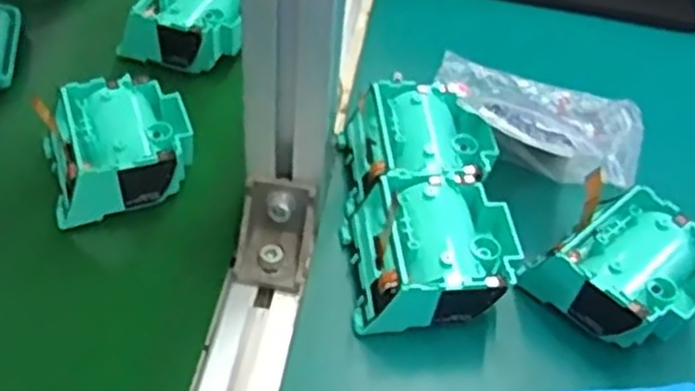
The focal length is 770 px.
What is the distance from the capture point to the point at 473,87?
518mm

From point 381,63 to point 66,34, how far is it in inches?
8.59

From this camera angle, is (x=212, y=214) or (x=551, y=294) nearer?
(x=551, y=294)

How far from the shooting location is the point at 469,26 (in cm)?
58.5

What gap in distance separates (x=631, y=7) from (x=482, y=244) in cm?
31.8

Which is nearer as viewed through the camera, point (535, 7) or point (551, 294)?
point (551, 294)

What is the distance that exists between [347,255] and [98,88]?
0.563 ft

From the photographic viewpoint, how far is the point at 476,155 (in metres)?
0.424

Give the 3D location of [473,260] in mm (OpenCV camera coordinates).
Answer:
(61, 32, 375)

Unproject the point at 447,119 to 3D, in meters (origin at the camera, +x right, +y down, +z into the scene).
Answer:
(0.057, -0.042, 0.448)

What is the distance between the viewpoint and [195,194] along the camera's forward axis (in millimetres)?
440

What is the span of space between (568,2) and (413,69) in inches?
6.30

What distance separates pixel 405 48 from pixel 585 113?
130 millimetres

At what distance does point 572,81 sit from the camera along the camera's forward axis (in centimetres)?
55.5

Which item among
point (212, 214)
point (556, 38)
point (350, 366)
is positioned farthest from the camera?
point (556, 38)

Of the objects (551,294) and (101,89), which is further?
(101,89)

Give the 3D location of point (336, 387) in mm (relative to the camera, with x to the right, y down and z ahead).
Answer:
(-6, 93, 365)

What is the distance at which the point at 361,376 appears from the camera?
0.368m

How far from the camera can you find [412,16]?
58.1 centimetres

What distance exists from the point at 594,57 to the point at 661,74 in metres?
0.047

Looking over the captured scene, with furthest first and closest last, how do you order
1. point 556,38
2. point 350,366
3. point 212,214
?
point 556,38 > point 212,214 > point 350,366

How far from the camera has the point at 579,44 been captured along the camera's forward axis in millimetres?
579

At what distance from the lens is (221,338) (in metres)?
0.380
